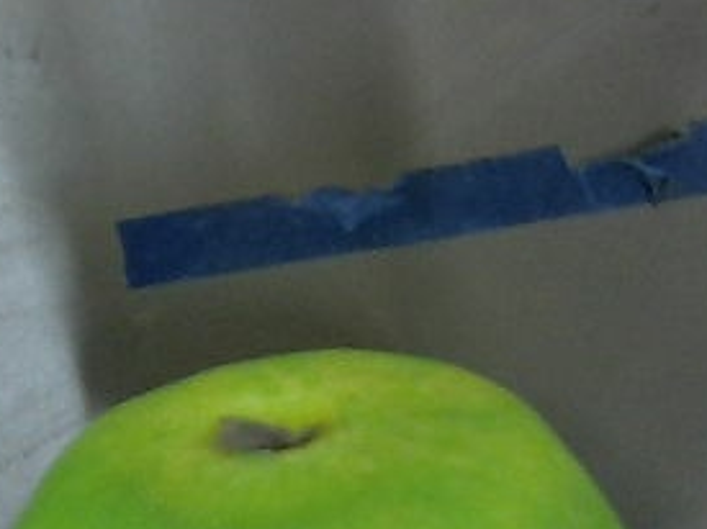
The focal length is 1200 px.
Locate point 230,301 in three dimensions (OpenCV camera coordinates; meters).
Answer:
(-0.017, 0.005, 0.162)

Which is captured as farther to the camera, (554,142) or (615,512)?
(615,512)

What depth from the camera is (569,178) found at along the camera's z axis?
0.510ft

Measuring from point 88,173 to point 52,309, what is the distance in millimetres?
21

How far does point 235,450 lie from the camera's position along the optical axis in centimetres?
14.6

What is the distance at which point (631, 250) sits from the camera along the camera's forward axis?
0.16 meters

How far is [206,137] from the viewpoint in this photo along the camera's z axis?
15.3cm

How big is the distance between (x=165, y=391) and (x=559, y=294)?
54 mm

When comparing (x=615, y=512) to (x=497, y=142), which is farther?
(x=615, y=512)

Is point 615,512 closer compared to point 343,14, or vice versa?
point 343,14

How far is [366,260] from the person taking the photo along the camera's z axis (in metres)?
0.16

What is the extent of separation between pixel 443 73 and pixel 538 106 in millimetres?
13

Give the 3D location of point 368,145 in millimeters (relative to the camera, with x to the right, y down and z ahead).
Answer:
(2, -15, 154)

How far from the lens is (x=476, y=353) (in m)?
0.17

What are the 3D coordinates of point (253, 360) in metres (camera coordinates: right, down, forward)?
(-0.014, 0.013, 0.163)

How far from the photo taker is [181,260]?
159 mm

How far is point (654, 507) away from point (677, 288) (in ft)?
0.11

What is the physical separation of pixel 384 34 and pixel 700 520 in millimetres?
83

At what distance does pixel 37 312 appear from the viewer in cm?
16.2

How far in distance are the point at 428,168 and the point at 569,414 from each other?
0.04 metres

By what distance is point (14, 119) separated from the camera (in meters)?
0.15
